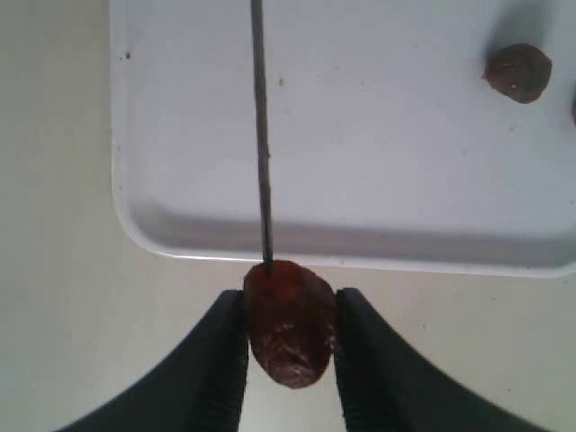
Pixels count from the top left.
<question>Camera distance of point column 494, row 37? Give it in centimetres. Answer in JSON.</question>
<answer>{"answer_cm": 21.3}</answer>
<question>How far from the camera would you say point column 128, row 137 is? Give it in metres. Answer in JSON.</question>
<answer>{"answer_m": 0.210}</answer>
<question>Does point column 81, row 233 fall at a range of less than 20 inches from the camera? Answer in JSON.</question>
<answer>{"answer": true}</answer>
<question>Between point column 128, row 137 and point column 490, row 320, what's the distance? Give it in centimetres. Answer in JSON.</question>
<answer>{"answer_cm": 22.8}</answer>
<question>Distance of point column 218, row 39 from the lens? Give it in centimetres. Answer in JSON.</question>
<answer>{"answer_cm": 20.2}</answer>
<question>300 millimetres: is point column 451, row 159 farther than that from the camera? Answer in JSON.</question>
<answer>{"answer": false}</answer>
